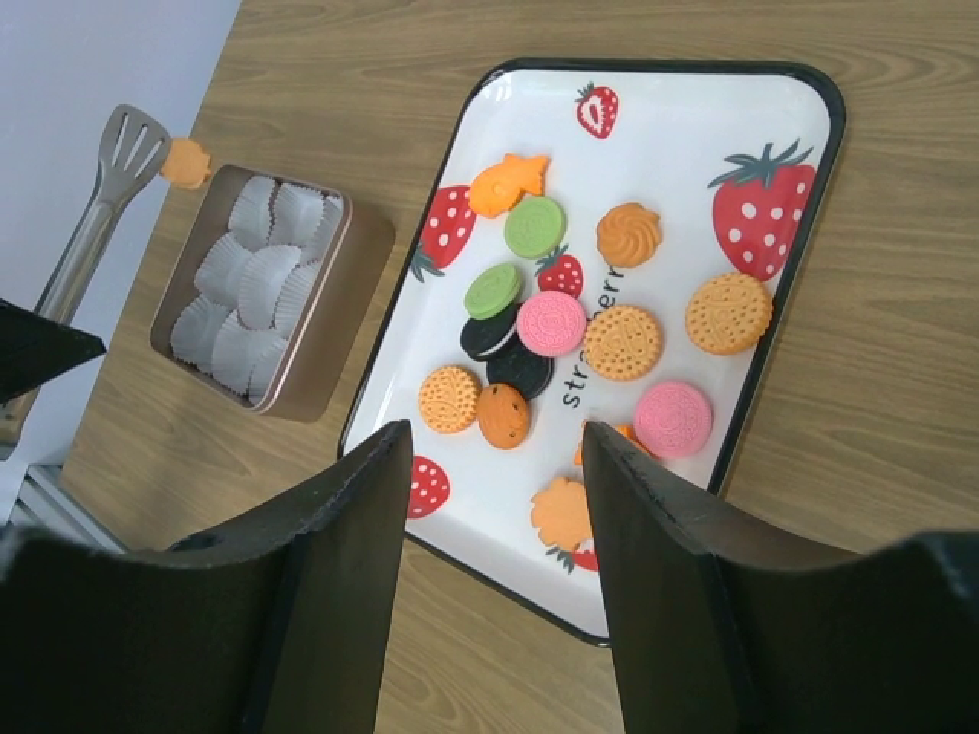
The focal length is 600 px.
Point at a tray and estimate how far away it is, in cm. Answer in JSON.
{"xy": [689, 115], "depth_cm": 37.9}
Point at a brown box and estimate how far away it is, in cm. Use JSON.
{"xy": [355, 259], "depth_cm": 46.0}
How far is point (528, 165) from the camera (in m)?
0.420
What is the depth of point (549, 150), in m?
0.426
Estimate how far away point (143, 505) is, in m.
0.587
